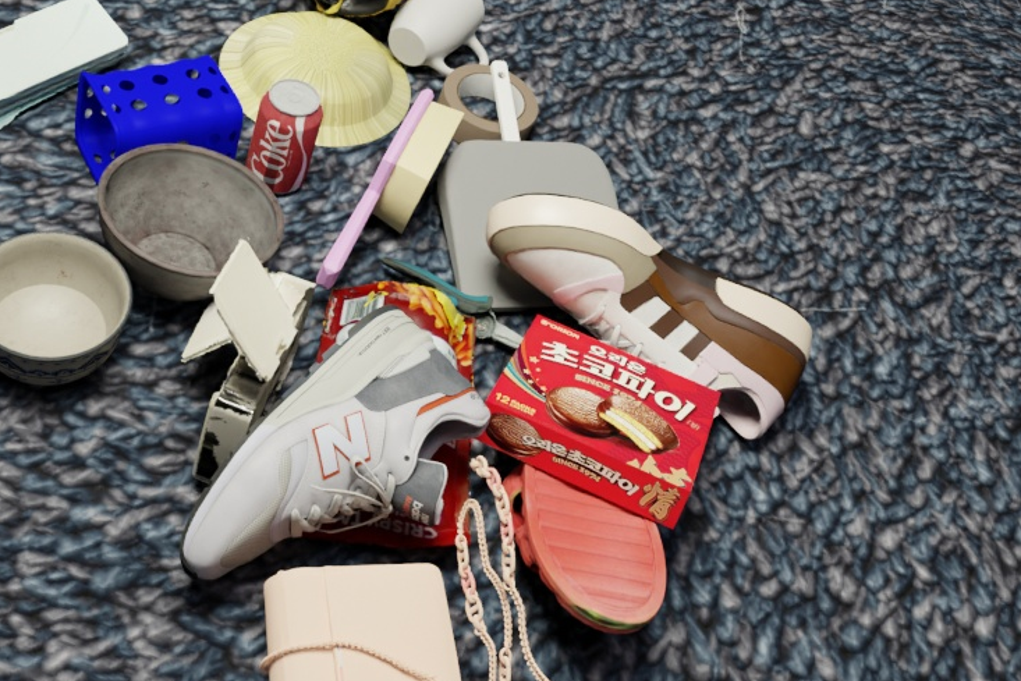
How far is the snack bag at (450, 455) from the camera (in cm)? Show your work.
Edge pixels: (395, 281), (395, 548)
Physical size parallel to the image plane ~ 19.8 cm
Apparent size = 548 - 281 = 267 px
Focal length ~ 1280 px
Depth = focal length * physical size / apparent size = 1280 * 19.8 / 267 = 94.9 cm
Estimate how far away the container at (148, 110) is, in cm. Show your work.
Edge pixels: (75, 132), (241, 105)
Physical size parallel to the image plane ~ 14.0 cm
Apparent size = sqrt((241 - 75)**2 + (132 - 105)**2) = 168 px
Depth = focal length * physical size / apparent size = 1280 * 14.0 / 168 = 106.7 cm
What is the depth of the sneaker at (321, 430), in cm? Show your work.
Edge pixels: (433, 332), (199, 579)
Physical size parallel to the image plane ~ 22.8 cm
Apparent size = sqrt((433 - 199)**2 + (579 - 332)**2) = 340 px
Depth = focal length * physical size / apparent size = 1280 * 22.8 / 340 = 85.8 cm
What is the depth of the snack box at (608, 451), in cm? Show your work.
Edge pixels: (498, 376), (699, 464)
Physical size parallel to the image plane ~ 16.3 cm
Apparent size = sqrt((699 - 498)**2 + (464 - 376)**2) = 219 px
Depth = focal length * physical size / apparent size = 1280 * 16.3 / 219 = 95.3 cm
